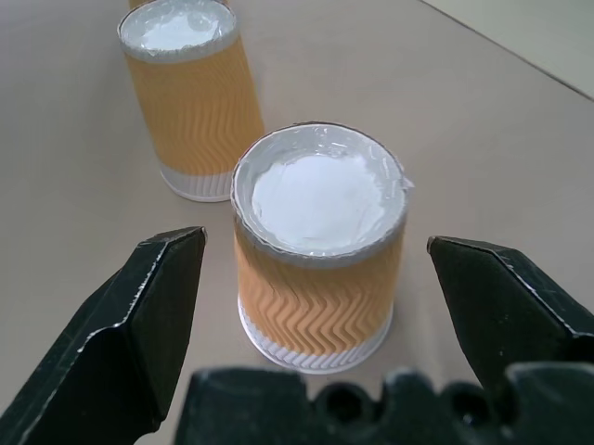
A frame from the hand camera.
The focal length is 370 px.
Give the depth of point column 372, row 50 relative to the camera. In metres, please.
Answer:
0.284
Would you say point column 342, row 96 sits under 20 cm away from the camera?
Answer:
nope
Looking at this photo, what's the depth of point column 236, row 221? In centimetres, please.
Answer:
10.5
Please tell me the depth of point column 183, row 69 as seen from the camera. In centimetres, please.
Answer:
15.2
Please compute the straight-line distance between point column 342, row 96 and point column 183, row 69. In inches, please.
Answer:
5.0
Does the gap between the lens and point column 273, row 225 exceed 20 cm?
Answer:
nope
